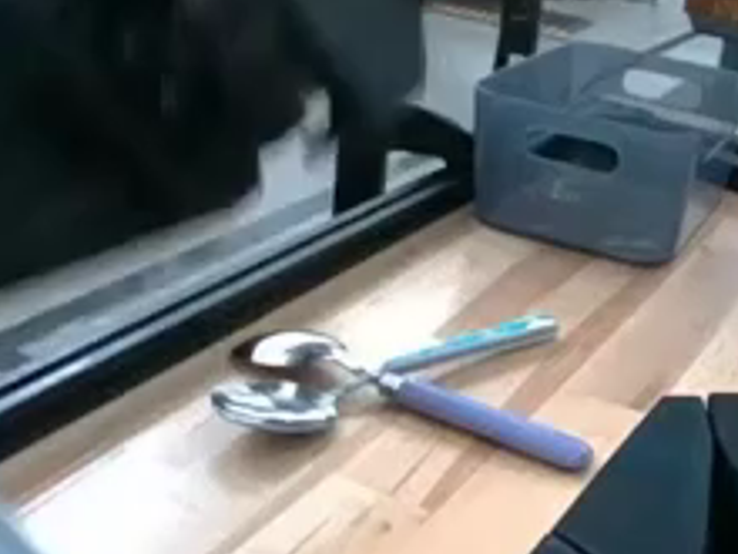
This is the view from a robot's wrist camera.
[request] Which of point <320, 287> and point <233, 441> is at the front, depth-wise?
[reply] Point <233, 441>.
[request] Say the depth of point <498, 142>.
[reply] Roughly 630 mm.
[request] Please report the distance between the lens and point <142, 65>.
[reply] Roughly 220 mm.
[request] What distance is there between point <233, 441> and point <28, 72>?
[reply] Roughly 238 mm.
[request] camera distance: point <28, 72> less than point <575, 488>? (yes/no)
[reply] Yes.
